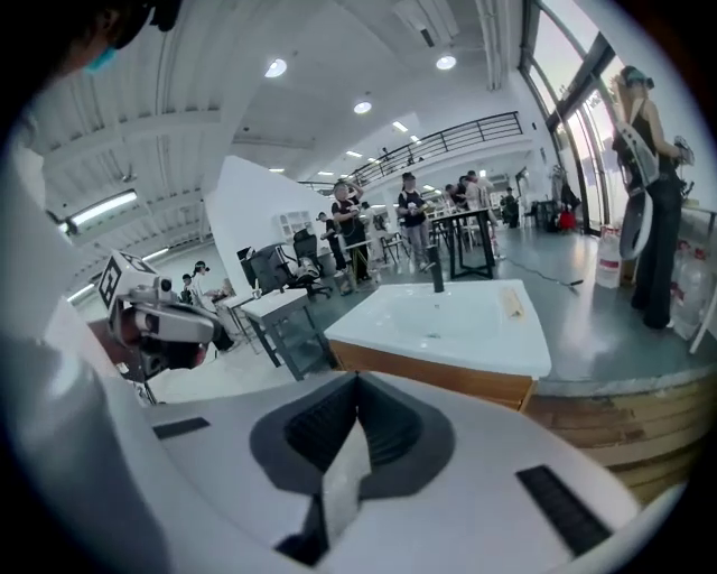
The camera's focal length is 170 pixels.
The distance separating the surface at x=418, y=290 and the surface at x=239, y=183 is roughly 413.3 centimetres.
The distance of the surface at x=244, y=242 from the surface at x=267, y=190 is about 158.2 centimetres.
Seen from the camera, of the surface at x=369, y=332 and the surface at x=239, y=183 the further one is the surface at x=239, y=183.
Relative to the camera, the surface at x=389, y=342 sits at a depth of 42.4 centimetres.
